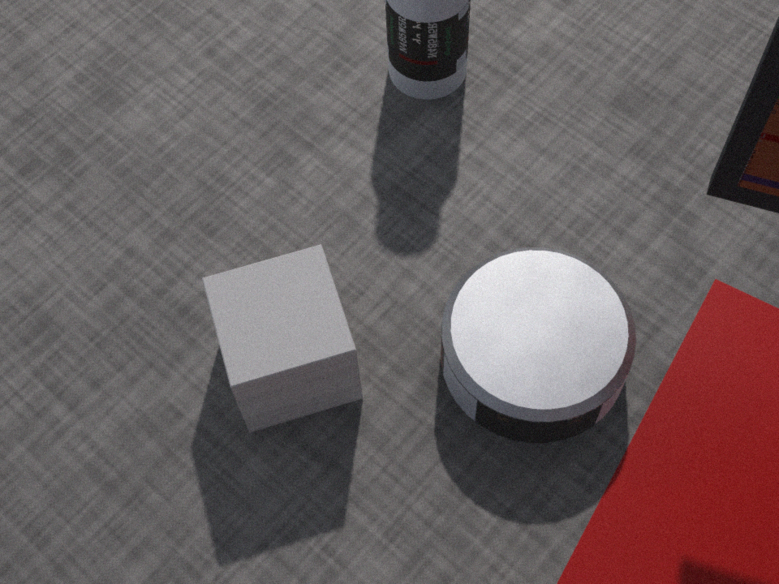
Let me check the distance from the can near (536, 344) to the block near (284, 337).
10.9 centimetres
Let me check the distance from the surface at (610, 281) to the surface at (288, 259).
14.4 centimetres
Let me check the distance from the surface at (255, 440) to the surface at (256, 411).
2.3 centimetres
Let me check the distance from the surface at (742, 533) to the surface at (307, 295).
21.1 centimetres
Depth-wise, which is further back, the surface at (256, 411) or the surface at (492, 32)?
the surface at (492, 32)
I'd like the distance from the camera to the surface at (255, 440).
48.0 centimetres
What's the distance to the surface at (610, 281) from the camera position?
47.6 centimetres
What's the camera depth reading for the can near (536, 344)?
45.9 centimetres
